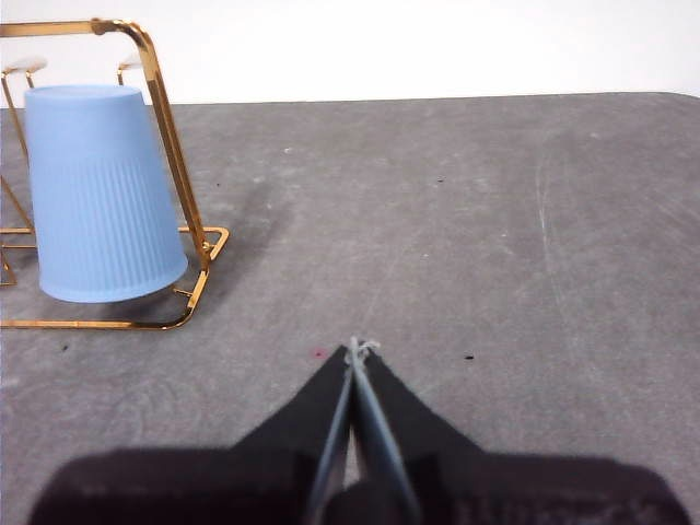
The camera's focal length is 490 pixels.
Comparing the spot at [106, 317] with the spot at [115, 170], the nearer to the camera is the spot at [115, 170].
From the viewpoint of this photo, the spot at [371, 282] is 0.35 metres away.
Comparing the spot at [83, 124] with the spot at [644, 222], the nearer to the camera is the spot at [83, 124].
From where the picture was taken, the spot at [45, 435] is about 0.25 metres away.
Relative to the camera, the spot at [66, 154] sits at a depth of 0.25 metres.
